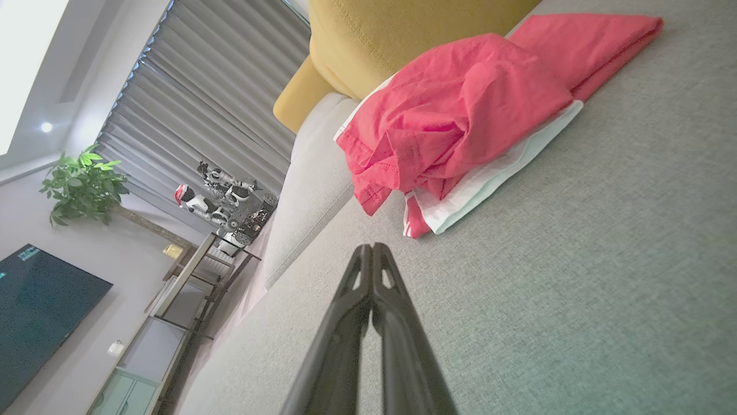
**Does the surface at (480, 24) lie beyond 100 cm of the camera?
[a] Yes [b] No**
[b]

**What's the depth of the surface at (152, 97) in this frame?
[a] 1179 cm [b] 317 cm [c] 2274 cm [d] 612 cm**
[b]

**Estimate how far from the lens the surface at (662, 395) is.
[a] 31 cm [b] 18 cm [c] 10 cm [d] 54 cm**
[c]

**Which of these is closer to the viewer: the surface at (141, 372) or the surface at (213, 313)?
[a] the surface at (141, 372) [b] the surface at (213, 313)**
[a]

